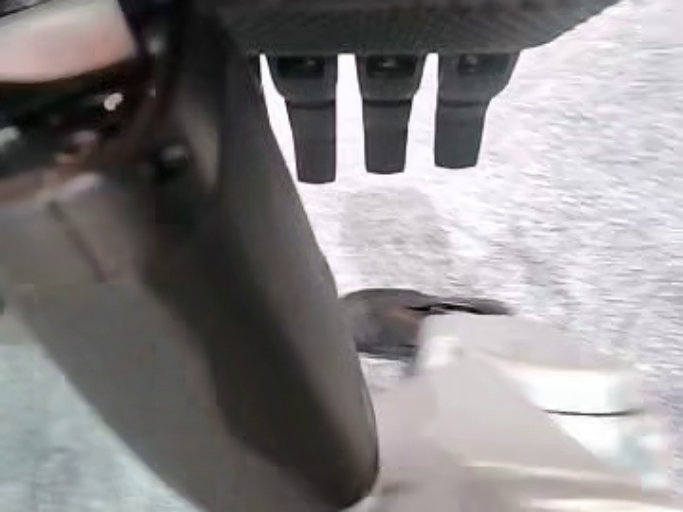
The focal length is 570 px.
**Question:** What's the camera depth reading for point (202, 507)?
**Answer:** 0.095 m.

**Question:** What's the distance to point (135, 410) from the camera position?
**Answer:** I'd estimate 0.077 m.

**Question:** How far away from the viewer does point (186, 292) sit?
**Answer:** 0.065 m.

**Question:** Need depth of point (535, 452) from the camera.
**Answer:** 0.164 m, roughly.

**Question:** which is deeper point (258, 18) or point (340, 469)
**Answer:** Point (340, 469) sits farther back.

